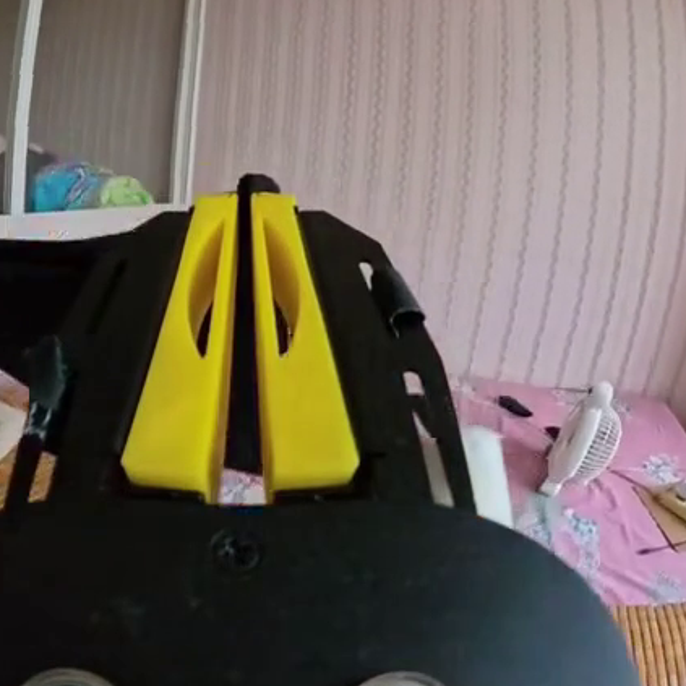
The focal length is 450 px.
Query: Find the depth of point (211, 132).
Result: around 220.5cm
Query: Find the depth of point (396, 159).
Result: around 200.3cm
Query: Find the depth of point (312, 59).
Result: around 192.9cm
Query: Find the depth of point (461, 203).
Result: around 198.8cm
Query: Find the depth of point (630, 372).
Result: around 201.6cm
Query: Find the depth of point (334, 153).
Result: around 207.3cm
